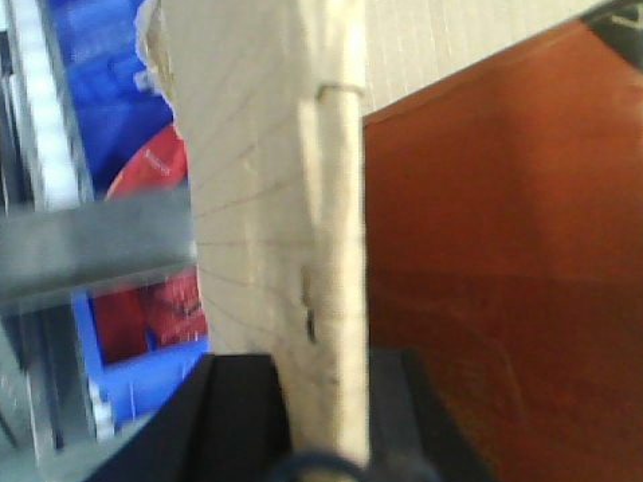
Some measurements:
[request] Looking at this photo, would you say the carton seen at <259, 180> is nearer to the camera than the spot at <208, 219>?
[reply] yes
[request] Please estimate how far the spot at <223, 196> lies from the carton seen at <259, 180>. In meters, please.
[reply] 0.046 meters
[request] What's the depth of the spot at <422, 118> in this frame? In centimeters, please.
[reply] 18.0 centimeters
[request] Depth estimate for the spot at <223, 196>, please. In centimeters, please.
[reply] 14.7 centimeters
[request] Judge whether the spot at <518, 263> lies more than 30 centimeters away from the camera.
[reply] no
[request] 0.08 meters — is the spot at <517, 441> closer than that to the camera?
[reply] no
